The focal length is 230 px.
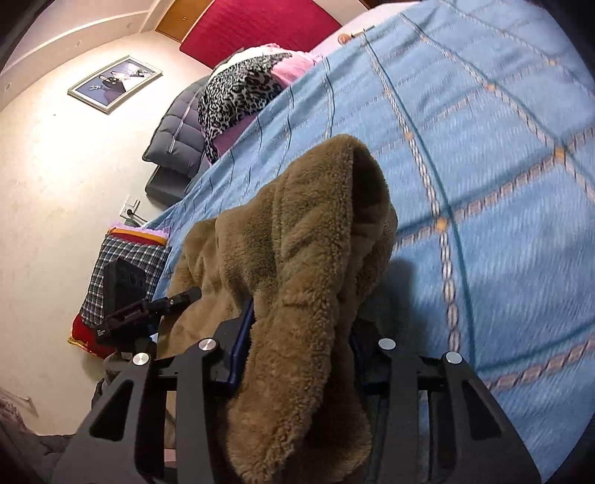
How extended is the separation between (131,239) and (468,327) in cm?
124.5

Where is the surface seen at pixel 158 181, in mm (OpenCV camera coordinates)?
(-958, -435, 1358)

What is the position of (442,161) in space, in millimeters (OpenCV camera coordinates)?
(144, -81, 181)

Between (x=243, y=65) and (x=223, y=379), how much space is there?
60.83 inches

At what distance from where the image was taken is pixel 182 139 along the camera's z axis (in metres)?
1.436

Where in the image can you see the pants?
(309,238)

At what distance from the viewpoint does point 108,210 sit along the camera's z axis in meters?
1.095

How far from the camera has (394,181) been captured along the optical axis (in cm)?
22.1

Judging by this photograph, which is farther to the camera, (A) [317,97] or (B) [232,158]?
(B) [232,158]

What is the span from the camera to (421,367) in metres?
0.063

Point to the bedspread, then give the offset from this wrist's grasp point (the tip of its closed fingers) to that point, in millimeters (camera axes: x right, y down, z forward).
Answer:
[483,168], offset (163, -102, 11)

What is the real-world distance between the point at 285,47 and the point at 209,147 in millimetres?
2341

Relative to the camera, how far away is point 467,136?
0.162m

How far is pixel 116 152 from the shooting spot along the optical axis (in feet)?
4.021

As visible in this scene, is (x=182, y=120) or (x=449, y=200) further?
(x=182, y=120)

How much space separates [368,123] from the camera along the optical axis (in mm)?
299

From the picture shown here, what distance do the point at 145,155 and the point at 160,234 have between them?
0.666m

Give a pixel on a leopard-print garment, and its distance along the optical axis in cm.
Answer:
(238, 93), 92.3 cm

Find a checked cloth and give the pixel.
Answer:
[96, 292]

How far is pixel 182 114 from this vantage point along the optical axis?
1.529 m

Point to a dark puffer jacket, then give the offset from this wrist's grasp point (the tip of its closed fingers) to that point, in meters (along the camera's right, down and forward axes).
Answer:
(179, 138), offset (-0.865, -0.816, 1.280)
